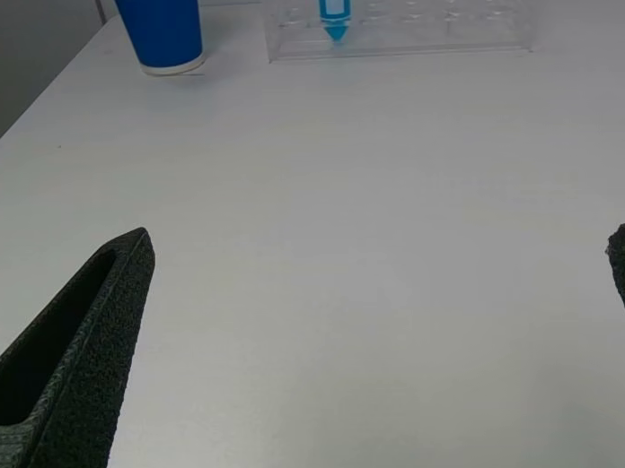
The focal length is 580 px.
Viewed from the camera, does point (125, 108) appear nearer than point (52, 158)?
No

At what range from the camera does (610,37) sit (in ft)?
1.749

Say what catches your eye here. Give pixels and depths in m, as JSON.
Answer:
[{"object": "counter", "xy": [349, 300], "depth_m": 0.294}]

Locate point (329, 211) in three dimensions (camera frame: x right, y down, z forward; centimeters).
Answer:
(1.1, -1.4, 35.3)

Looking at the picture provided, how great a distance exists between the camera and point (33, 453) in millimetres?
73

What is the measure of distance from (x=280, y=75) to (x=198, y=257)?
0.795 feet

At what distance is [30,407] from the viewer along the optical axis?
8.4cm

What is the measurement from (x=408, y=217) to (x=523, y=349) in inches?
4.38

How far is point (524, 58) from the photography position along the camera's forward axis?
50.8cm

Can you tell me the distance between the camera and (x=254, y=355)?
0.890 feet

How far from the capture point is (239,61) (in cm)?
54.9

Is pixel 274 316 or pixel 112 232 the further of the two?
pixel 112 232

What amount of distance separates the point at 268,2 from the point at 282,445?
1.473 feet

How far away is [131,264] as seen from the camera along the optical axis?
0.111 meters

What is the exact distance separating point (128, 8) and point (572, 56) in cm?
38.2

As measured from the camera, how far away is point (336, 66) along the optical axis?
525 millimetres

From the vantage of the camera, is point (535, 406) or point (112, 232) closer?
point (535, 406)

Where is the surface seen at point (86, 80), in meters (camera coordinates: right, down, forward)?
(-0.204, -0.139, 0.542)
